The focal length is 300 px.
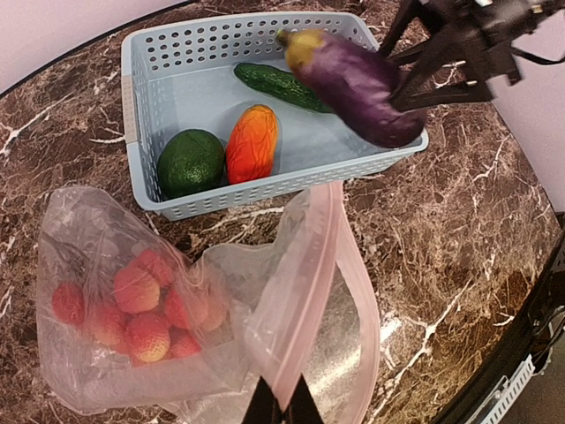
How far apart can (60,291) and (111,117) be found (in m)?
0.213

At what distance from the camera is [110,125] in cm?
32.1

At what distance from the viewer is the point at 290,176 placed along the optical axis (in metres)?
0.252

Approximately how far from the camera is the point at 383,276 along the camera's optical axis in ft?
1.094

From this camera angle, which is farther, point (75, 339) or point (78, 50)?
point (78, 50)

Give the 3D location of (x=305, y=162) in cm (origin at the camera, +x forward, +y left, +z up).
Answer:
(34.9, -3.5, 5.8)

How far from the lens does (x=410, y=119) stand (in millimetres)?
220

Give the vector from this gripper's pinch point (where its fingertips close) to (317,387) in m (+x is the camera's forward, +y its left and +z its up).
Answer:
(0.193, -0.043, -0.132)

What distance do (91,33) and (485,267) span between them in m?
0.698

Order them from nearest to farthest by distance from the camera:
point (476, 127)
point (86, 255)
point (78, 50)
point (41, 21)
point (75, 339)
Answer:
point (75, 339)
point (86, 255)
point (41, 21)
point (78, 50)
point (476, 127)

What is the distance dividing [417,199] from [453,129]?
0.163 meters

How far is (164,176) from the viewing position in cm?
26.2

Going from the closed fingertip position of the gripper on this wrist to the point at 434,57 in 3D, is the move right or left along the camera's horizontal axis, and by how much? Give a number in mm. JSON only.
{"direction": "right", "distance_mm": 107}

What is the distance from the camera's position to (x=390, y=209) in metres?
0.358

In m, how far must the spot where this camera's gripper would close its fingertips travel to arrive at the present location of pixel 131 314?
0.194

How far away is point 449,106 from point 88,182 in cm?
54.6

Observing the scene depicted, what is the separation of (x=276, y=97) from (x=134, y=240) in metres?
0.233

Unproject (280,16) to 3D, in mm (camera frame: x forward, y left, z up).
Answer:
(309, -6, 234)

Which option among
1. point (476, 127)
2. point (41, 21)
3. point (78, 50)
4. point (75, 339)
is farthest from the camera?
point (476, 127)

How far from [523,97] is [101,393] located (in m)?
0.804

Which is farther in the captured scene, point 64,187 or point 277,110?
point 277,110

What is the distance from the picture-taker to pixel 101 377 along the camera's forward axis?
0.692 feet

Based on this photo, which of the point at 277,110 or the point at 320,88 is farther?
the point at 277,110

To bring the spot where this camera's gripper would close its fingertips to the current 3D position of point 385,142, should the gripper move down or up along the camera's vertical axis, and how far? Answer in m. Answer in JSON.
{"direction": "up", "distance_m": 0.112}

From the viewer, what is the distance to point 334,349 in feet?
0.984

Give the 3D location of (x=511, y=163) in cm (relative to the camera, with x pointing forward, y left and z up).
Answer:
(43.4, -43.5, 9.0)

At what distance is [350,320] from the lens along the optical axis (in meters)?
0.312
